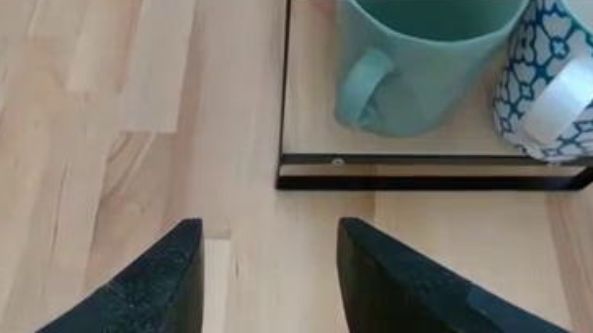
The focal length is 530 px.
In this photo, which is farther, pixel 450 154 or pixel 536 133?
pixel 450 154

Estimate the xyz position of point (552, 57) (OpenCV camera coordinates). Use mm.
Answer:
(118, -51, 263)

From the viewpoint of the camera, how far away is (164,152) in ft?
1.210

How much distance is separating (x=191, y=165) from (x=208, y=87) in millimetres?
67

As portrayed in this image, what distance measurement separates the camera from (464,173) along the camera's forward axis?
1.189 feet

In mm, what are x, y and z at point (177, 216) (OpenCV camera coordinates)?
(-81, 33, 348)

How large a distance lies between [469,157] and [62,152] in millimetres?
274

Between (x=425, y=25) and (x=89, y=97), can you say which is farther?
(x=89, y=97)

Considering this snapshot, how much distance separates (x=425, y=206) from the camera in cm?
36.4

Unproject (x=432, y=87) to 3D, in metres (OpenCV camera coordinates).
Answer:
(0.067, -0.040, 0.277)

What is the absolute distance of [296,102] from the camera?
342 millimetres

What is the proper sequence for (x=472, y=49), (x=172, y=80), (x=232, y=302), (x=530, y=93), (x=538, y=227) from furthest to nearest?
(x=172, y=80), (x=538, y=227), (x=232, y=302), (x=530, y=93), (x=472, y=49)

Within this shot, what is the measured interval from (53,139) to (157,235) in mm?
112

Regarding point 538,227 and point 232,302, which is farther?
point 538,227

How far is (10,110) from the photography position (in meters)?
0.376

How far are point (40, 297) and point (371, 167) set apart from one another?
0.229 m

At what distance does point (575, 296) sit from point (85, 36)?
39.1 centimetres

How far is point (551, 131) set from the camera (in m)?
0.256

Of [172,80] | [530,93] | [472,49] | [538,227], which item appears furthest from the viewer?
[172,80]

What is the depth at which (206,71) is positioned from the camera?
1.323 feet

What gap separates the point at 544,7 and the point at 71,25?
1.126 feet

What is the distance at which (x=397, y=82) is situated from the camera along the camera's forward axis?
10.70 inches

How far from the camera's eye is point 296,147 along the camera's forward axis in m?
0.327
